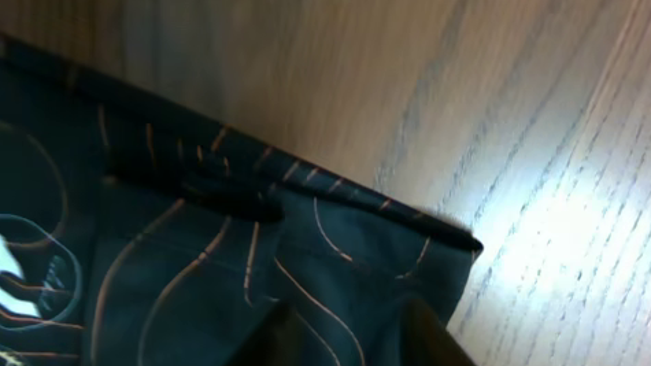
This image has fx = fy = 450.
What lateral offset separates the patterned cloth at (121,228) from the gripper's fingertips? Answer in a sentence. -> The lateral offset of the patterned cloth at (121,228) from the gripper fingertips is 2.9 in to the left.
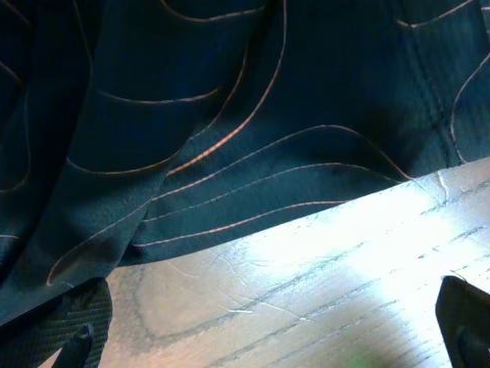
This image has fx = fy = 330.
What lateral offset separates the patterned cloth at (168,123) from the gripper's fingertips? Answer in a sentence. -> The lateral offset of the patterned cloth at (168,123) from the gripper fingertips is 1.0 in to the left.
